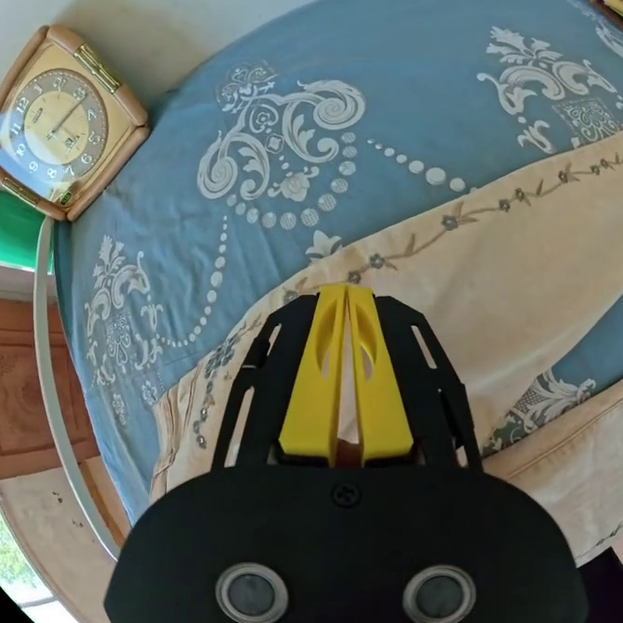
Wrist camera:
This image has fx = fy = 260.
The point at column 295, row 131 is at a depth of twenty-seven centimetres.
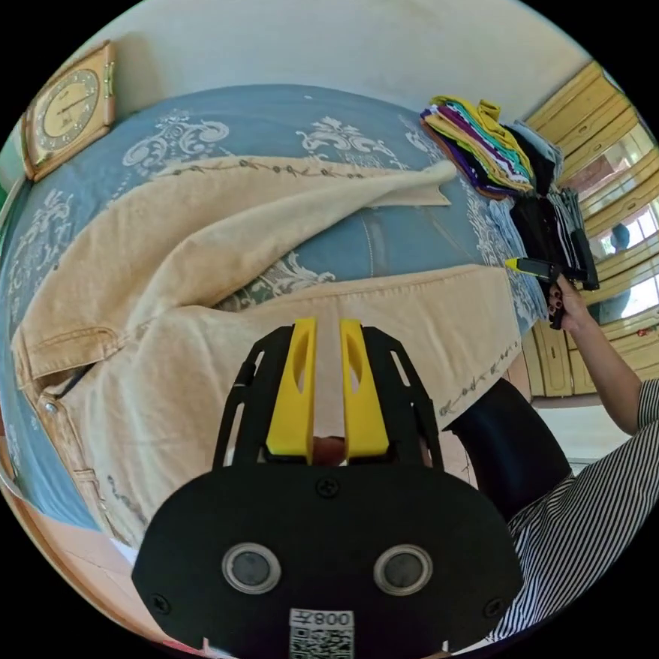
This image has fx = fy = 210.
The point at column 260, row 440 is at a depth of six centimetres.
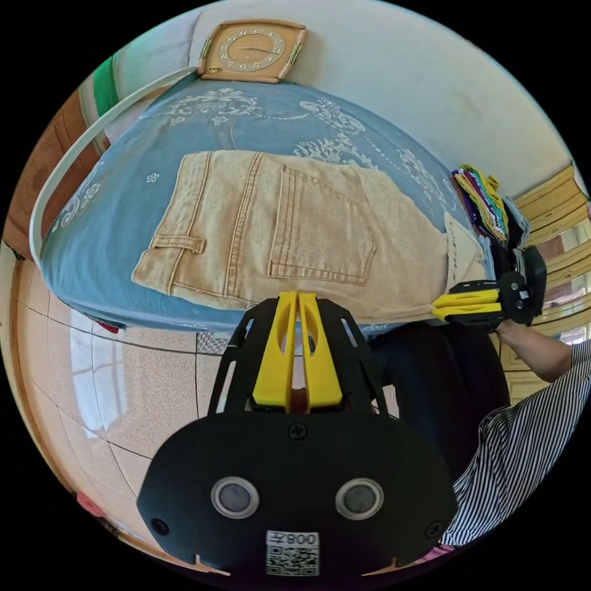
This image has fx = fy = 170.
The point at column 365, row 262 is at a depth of twenty-four centimetres.
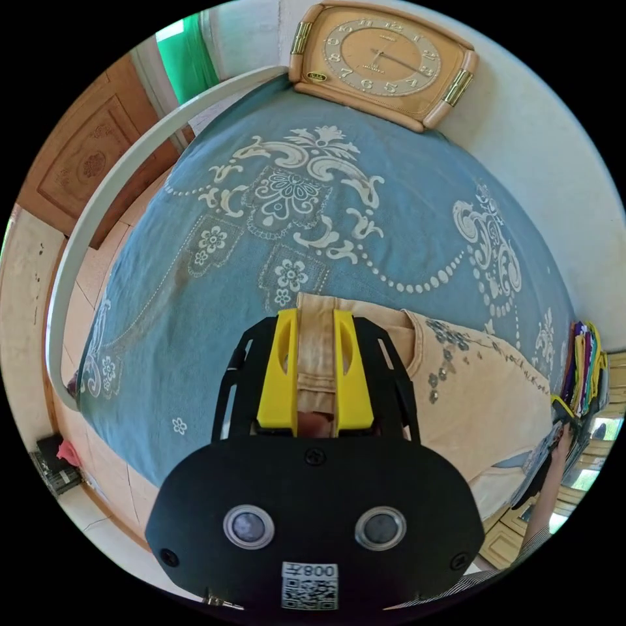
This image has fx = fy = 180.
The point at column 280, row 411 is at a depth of six centimetres.
